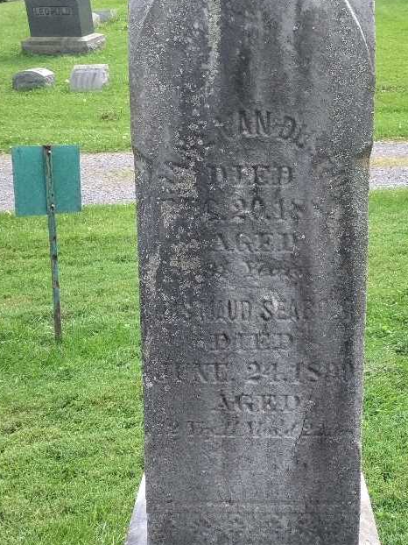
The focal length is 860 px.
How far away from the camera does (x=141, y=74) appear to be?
8.56 ft

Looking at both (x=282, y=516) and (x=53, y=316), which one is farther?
(x=53, y=316)

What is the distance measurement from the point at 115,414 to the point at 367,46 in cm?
361

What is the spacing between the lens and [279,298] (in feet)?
9.19

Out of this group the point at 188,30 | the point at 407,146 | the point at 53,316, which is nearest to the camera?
the point at 188,30

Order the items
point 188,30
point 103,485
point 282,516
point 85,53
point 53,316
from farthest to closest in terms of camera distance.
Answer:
point 85,53
point 53,316
point 103,485
point 282,516
point 188,30

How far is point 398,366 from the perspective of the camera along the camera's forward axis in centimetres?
599

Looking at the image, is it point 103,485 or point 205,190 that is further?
point 103,485

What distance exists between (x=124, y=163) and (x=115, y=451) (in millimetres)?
8894

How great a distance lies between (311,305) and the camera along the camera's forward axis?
9.15 feet

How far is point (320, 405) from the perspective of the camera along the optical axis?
2.89m

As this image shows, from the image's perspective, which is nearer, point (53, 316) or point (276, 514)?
point (276, 514)

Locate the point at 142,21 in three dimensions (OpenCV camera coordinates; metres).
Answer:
(-0.18, -0.73, 2.56)

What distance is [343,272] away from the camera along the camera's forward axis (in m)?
2.74

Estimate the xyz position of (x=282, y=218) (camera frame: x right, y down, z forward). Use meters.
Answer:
(0.25, -0.17, 2.72)

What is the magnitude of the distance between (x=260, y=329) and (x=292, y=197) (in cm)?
46

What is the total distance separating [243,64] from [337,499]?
151cm

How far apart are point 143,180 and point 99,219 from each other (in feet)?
25.3

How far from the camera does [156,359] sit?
2886mm

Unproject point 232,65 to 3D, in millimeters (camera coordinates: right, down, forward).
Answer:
(86, -617, 2581)

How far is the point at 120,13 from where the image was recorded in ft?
87.9

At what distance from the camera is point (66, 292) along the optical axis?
7.78 meters

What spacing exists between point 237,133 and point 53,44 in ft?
64.0
